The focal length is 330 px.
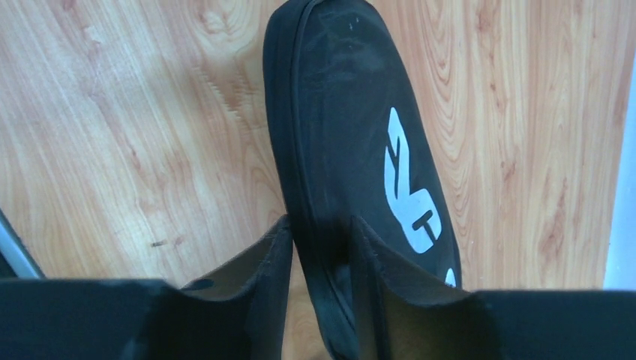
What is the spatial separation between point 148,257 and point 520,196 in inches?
16.96

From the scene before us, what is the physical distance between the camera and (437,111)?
330 millimetres

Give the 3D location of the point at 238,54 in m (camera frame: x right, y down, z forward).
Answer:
(-0.064, -0.096, 0.241)

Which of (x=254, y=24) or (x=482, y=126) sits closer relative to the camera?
(x=254, y=24)

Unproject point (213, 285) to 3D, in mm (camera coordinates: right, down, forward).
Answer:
(-25, 23, 73)

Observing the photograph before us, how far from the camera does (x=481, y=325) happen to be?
0.032m

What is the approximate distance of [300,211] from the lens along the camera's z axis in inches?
5.66

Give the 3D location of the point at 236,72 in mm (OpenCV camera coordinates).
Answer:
(-66, -83, 243)

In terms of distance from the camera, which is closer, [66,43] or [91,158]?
[66,43]

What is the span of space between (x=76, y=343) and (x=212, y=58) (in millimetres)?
237

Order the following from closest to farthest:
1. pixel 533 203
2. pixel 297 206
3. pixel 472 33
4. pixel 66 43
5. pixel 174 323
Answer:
pixel 174 323 < pixel 297 206 < pixel 66 43 < pixel 472 33 < pixel 533 203

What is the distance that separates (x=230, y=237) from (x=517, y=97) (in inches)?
13.70

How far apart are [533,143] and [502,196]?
7.7 centimetres

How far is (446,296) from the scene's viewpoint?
65mm

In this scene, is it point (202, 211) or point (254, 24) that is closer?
point (254, 24)

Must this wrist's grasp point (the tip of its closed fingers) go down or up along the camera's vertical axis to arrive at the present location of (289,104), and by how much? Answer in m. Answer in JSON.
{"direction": "up", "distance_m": 0.055}

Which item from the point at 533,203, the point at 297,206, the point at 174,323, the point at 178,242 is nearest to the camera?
the point at 174,323

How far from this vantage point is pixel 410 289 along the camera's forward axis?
0.072 metres

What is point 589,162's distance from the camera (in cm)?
46.5

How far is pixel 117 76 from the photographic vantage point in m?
0.214

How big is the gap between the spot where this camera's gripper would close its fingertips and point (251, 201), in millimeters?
139

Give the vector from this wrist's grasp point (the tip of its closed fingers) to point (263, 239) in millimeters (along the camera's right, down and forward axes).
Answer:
(-19, 2, -39)

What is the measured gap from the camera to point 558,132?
418 mm

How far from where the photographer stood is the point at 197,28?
0.226 meters

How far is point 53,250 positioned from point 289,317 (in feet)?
0.665

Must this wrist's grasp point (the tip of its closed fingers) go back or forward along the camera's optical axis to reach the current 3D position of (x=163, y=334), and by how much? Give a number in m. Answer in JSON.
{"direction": "back", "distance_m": 0.117}

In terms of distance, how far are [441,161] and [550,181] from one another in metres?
0.204
